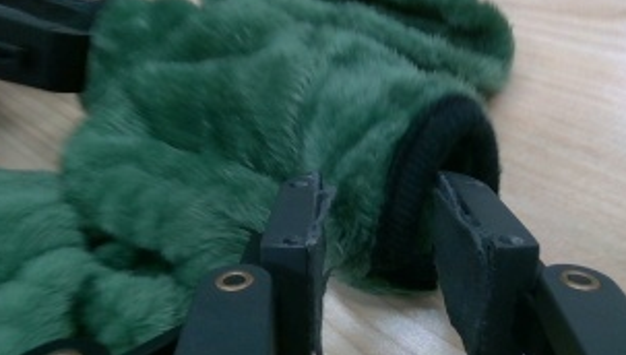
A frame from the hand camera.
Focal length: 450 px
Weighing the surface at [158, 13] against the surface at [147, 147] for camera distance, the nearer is the surface at [147, 147].
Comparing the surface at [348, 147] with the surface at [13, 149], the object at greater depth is the surface at [13, 149].
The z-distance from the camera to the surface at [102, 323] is 113 mm.
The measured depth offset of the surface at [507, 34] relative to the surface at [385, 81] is 47 mm.
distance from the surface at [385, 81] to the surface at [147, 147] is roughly 75 mm
